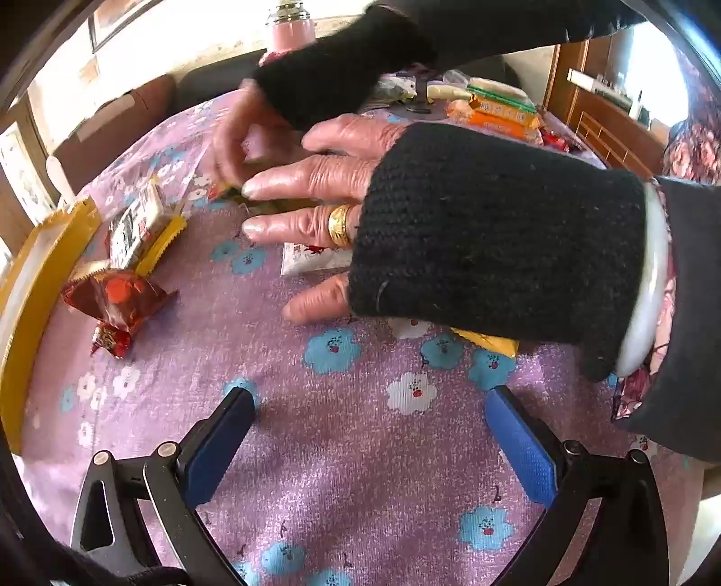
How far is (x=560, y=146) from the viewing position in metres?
0.226

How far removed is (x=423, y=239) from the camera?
0.228 ft

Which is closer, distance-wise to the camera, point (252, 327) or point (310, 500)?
point (310, 500)

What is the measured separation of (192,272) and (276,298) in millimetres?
71

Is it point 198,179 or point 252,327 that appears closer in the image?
point 252,327

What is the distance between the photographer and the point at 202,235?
0.175 metres

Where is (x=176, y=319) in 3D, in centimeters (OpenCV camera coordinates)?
(-11.4, 0.6, 13.7)

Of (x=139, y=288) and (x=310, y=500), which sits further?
(x=139, y=288)

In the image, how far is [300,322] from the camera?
133 mm

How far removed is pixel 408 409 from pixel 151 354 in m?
0.145

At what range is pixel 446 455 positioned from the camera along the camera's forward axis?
9.8 cm

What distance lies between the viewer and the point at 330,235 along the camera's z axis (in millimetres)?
108

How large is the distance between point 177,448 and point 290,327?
82 millimetres

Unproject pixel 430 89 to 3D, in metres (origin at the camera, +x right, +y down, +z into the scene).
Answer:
(0.087, -0.306, 0.288)

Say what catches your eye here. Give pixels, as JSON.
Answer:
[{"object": "red packets", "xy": [120, 300]}, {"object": "cracker pack", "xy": [134, 226]}]

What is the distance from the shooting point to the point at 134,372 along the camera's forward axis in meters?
0.119

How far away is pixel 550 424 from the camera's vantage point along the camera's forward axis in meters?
0.100

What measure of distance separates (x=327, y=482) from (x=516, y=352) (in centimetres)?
10.2
